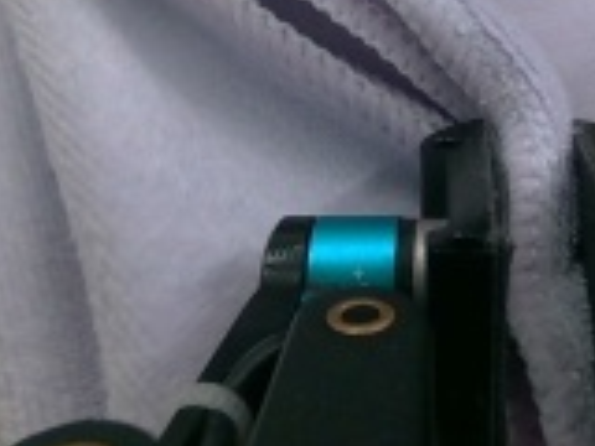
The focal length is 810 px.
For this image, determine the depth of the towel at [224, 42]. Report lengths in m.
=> Around 0.113 meters
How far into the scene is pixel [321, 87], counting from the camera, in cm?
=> Around 10.8 centimeters
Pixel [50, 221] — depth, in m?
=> Around 0.118 meters
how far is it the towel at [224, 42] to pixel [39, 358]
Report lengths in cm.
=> Around 4.7 centimeters
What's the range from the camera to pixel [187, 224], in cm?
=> Around 10.0 centimeters
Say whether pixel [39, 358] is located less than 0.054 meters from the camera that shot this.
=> Nope
